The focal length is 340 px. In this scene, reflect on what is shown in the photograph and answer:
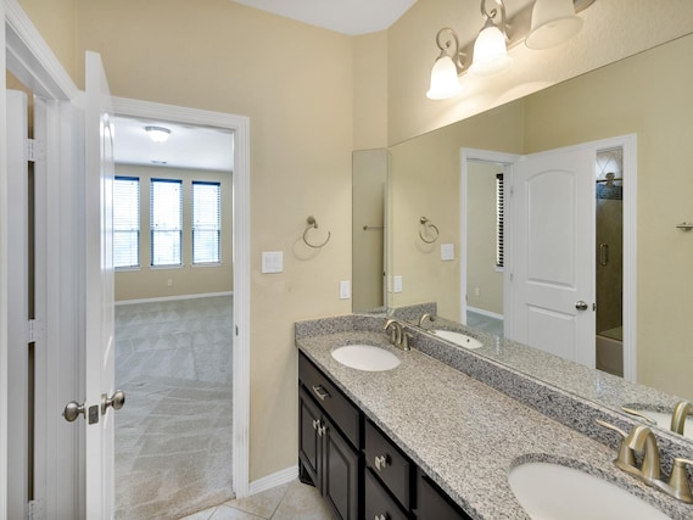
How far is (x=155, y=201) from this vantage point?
6.49 m

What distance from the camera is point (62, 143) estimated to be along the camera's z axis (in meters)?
1.33

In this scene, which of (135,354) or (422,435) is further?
(135,354)

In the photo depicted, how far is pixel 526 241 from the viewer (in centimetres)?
129

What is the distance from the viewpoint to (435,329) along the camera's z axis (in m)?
1.77

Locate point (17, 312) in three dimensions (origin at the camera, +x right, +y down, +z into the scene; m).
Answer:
(-1.28, 0.20, 1.25)

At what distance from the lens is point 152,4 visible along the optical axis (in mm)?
1580

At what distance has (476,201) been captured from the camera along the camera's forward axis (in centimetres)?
153

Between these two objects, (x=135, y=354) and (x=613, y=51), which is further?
(x=135, y=354)

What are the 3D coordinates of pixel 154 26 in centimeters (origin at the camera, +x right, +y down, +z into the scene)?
(-94, -113, 159)

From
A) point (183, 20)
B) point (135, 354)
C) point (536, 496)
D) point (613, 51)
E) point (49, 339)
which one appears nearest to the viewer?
point (536, 496)

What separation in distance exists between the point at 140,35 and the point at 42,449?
1.88 meters

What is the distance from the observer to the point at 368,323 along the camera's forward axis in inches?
84.0

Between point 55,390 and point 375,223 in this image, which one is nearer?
point 55,390

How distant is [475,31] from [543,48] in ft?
1.43

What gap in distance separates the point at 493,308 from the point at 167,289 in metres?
6.83

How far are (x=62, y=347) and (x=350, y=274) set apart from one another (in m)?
1.47

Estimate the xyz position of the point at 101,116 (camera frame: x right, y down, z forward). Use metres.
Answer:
(-0.83, -0.48, 1.10)

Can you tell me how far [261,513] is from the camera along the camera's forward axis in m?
1.74

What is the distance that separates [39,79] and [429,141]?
1.64m

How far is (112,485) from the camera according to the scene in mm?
1396

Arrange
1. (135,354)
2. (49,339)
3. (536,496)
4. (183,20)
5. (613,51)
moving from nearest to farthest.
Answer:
(536,496) → (613,51) → (49,339) → (183,20) → (135,354)

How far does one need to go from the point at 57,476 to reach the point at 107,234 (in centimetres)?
104
